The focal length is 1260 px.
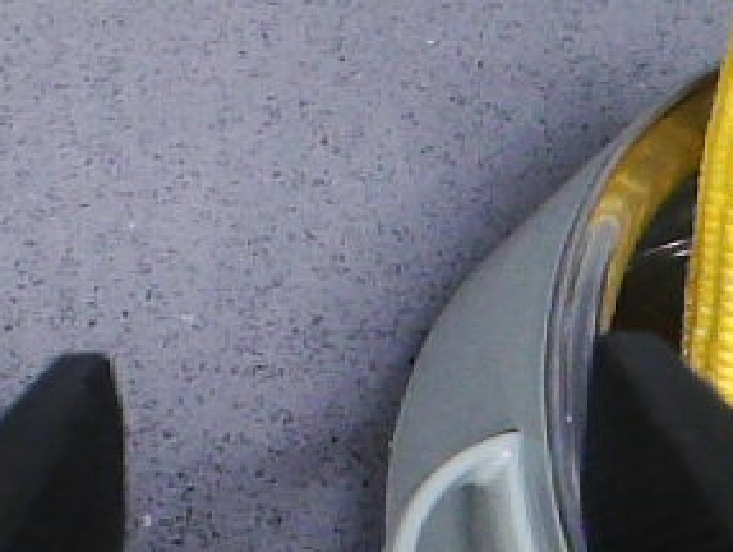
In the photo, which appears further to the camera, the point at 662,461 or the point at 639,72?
the point at 639,72

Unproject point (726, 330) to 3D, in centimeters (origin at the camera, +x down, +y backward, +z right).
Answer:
(1.3, -31.6, 8.8)

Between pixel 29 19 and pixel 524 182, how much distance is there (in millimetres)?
188

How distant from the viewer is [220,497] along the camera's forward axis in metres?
0.389

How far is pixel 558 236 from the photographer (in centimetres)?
30.0

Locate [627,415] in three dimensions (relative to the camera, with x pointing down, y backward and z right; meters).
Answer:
(0.011, -0.107, 0.021)

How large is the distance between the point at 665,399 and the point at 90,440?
0.047 metres

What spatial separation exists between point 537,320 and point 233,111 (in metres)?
0.193

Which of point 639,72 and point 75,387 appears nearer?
point 75,387

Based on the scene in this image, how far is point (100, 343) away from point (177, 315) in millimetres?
26

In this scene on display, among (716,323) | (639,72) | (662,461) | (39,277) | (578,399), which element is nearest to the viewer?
(662,461)

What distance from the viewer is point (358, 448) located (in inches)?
16.04

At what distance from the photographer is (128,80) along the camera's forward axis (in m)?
0.438

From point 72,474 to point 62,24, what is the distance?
0.364m

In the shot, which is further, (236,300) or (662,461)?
(236,300)

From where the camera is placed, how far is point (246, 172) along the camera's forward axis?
437 mm

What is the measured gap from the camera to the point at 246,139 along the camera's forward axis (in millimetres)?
442

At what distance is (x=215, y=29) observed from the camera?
1.501 ft

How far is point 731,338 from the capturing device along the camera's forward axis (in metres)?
0.315

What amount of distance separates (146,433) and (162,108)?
0.115 metres

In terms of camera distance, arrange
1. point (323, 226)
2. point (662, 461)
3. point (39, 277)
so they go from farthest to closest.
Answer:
1. point (323, 226)
2. point (39, 277)
3. point (662, 461)

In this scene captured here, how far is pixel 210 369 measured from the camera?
404 mm

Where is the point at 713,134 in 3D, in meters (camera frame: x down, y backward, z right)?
(-0.034, -0.306, 0.084)
